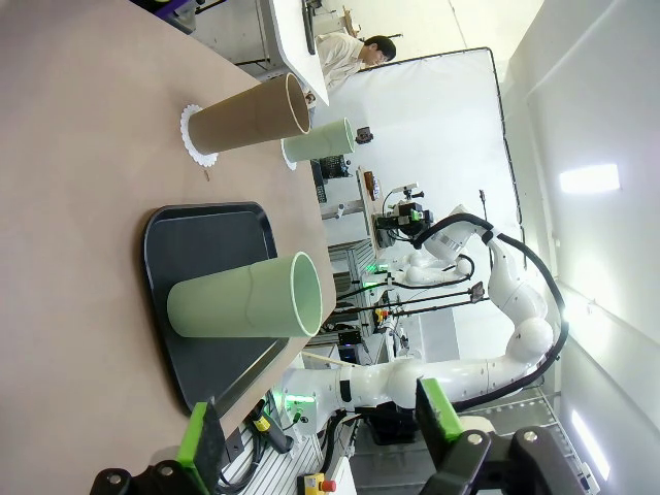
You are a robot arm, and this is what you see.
What's the additional depth of the surface at (99,89) compared with the surface at (53,196) in cm? No need to be exact. Return JSON.
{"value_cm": 6}

What's the additional depth of the surface at (533,162) compared with the surface at (290,366) in cm? No need to be exact. Return JSON.
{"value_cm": 250}

What's the additional depth of the surface at (423,146) compared with the surface at (406,211) in cm? No need to be exact. Return JSON.
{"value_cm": 211}

How far into the scene is the surface at (396,318), counting from the camera in cm? No need to be exact. Return JSON.
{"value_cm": 273}

So how far is the surface at (406,211) from the surface at (533,162) in cm? No need to be exact. Return JSON.
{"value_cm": 335}

Now find how far the surface at (396,318) is from the surface at (99,89). Report lengths in cm. No need to be exact. Return JSON.
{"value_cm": 261}

